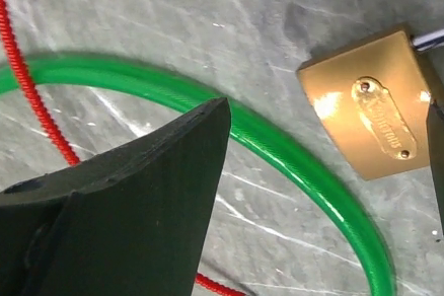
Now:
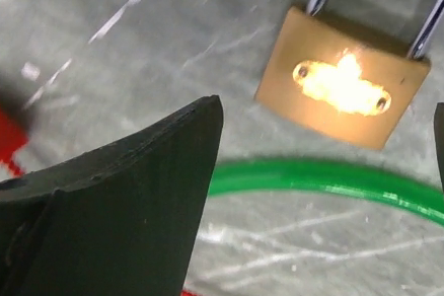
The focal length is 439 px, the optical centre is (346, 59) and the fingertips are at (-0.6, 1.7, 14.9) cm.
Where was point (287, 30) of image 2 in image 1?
[381, 42]
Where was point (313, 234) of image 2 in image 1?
[238, 190]
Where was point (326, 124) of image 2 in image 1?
[344, 135]
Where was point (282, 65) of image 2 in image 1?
[347, 64]
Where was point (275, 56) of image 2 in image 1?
[349, 53]
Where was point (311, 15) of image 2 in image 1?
[414, 48]
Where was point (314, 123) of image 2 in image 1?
[333, 127]
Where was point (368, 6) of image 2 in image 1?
out of view
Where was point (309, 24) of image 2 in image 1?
[405, 52]
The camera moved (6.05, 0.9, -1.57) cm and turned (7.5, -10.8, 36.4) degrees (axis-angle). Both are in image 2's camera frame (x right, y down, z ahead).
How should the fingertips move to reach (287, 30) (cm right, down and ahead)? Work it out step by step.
In image 1: (381, 42)
Lens distortion: small
Without the rotation = (381, 42) rotated by (-7.5, 10.8, -36.4) degrees = (461, 52)
Disparity in x = 461 - 287 = 174 px
Pixels from centre = 461 - 346 = 115 px
Depth = (focal length * move right - pixels from centre * move ahead) / disparity = (439 * 6.05 - 115 * (-1.57)) / 174 = (2655.95 - (-180.55)) / 174 = 2836.5 / 174 = 16.3 cm
Right of the camera = (x - centre x) * depth / focal length = (287 - 346) * 16.3 / 439 = -2.2 cm
Down from the camera = (y - centre y) * depth / focal length = (30 - 59) * 16.3 / 439 = -1.1 cm
Offset = (right, down, depth) - fingertips = (-2.2, -1.1, 16.3) - (-0.6, 1.7, 14.9) = (-1.6, -2.8, 1.4) cm
Would the fingertips close on that exact spot? no
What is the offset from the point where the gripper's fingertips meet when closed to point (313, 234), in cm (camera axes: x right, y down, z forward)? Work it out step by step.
In image 1: (238, 190)
Lens distortion: small
Without the rotation = (238, 190) rotated by (-7.5, 10.8, -36.4) degrees = (435, 266)
Disparity in x = 435 - 313 = 122 px
Pixels from centre = 435 - 346 = 89 px
Depth = (focal length * move right - pixels from centre * move ahead) / disparity = (439 * 6.05 - 89 * (-1.57)) / 122 = (2655.95 - (-139.73)) / 122 = 2795.68 / 122 = 22.9 cm
Right of the camera = (x - centre x) * depth / focal length = (313 - 346) * 22.9 / 439 = -1.7 cm
Down from the camera = (y - centre y) * depth / focal length = (234 - 59) * 22.9 / 439 = 9.1 cm
Offset = (right, down, depth) - fingertips = (-1.7, 9.1, 22.9) - (-0.6, 1.7, 14.9) = (-1.1, 7.4, 8.0) cm
Would the fingertips close on that exact spot? no
